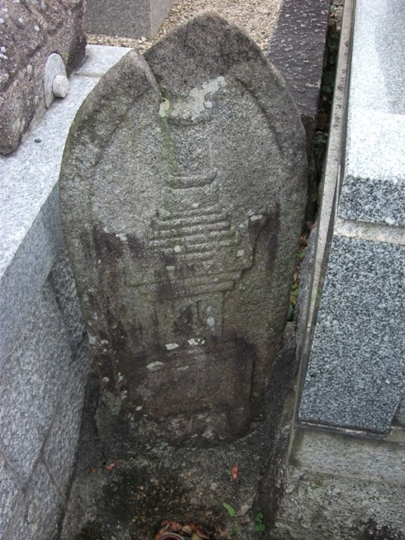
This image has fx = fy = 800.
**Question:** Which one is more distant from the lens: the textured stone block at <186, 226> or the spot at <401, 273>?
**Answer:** The textured stone block at <186, 226>

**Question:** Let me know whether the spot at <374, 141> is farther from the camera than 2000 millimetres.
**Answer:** Nope

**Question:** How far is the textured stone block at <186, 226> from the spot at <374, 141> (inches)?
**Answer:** 13.7 inches

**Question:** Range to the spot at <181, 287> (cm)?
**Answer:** 133.8 centimetres

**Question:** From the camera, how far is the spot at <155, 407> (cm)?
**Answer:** 154.2 centimetres

